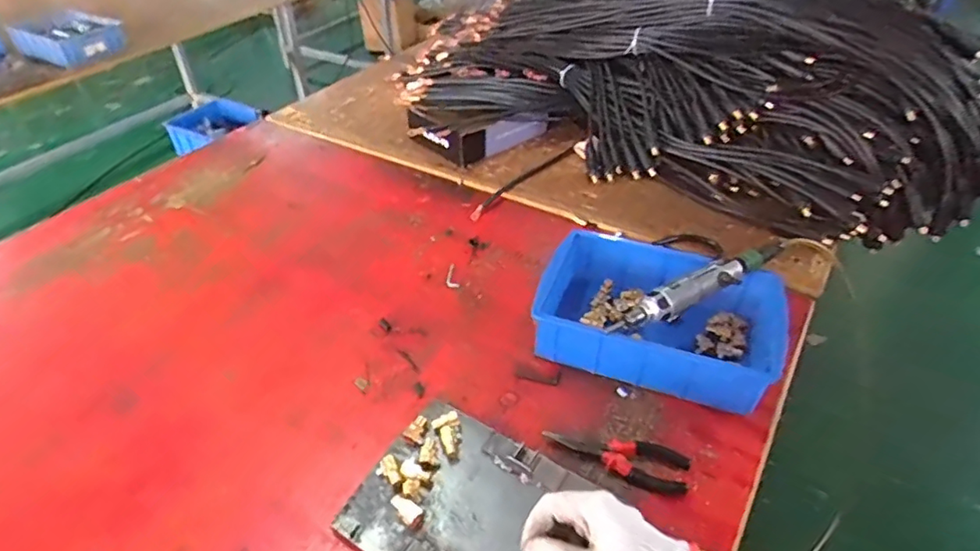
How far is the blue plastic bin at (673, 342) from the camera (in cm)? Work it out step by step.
Edge pixels: (536, 288), (788, 351)
Real span across the line of sight ≈ 35.0 cm
Span in the image = √((788 − 536)² + (351 − 288)²) = 260 px
Focal length ≈ 570 px
Depth = focal length × real span ÷ span in the image = 570 × 35.0 ÷ 260 = 76.7 cm
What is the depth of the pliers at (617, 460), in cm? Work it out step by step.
Edge pixels: (542, 432), (688, 488)
Real span across the line of sight ≈ 17.4 cm
Span in the image = √((688 − 542)² + (488 − 432)²) = 156 px
Depth = focal length × real span ÷ span in the image = 570 × 17.4 ÷ 156 = 63.6 cm
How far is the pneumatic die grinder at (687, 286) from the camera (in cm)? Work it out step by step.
Edge pixels: (604, 331), (783, 248)
Real span across the line of sight ≈ 24.9 cm
Span in the image = √((783 − 604)² + (331 − 248)²) = 197 px
Depth = focal length × real span ÷ span in the image = 570 × 24.9 ÷ 197 = 72.0 cm
